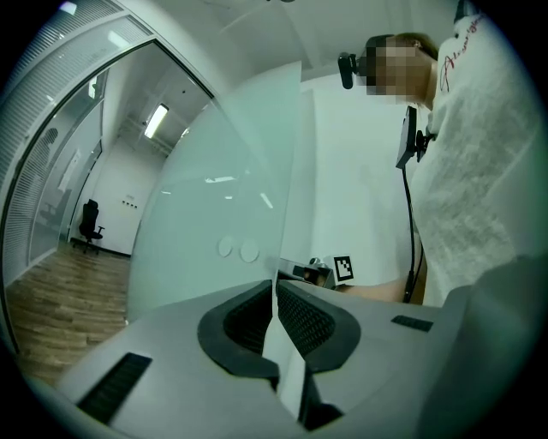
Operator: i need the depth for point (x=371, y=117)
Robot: 45.2 cm
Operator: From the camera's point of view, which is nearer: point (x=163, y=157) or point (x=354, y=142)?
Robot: point (x=354, y=142)
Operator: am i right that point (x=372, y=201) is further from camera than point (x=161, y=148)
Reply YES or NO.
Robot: NO
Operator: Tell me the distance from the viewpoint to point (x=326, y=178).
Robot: 47.3 cm
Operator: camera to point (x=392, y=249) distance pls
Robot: 30.7 cm
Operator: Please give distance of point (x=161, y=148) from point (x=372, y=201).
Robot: 474.7 cm
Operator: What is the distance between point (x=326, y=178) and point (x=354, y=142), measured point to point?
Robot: 22.4 cm
